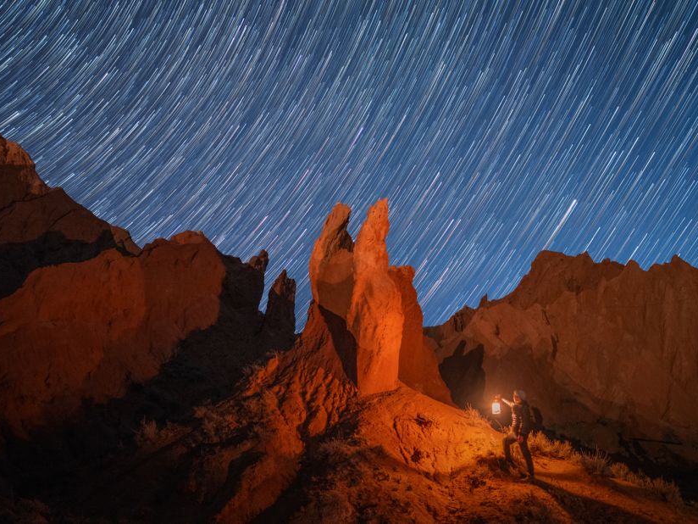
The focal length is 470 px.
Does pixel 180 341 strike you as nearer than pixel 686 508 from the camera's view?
No

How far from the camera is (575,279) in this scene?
137ft

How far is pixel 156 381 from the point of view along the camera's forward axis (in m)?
23.8

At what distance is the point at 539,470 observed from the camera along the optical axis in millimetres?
12452

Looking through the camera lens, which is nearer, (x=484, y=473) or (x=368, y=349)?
(x=484, y=473)

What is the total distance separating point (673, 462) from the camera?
26.0 metres

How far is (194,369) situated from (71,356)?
714 cm

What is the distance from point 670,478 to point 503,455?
16357 millimetres

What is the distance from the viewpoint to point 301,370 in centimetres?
1509

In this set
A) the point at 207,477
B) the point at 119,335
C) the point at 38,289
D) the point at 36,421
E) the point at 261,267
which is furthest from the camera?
the point at 261,267

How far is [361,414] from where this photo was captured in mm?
12981

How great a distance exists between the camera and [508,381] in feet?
110

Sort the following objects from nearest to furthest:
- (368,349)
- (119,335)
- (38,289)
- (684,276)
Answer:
(368,349)
(38,289)
(119,335)
(684,276)

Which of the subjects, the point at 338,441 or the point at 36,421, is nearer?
the point at 338,441

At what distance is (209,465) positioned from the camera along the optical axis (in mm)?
10870

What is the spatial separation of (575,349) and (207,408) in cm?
2918

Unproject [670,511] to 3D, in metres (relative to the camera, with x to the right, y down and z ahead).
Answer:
(7.24, 5.62, 10.57)

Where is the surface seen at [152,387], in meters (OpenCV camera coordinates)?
(-9.70, 6.16, 23.26)

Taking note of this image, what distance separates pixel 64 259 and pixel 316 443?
28516mm

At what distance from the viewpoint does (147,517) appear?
10033 millimetres

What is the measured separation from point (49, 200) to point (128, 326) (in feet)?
55.4

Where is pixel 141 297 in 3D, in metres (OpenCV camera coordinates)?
(-11.97, 2.04, 27.29)

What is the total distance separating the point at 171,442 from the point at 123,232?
119 ft
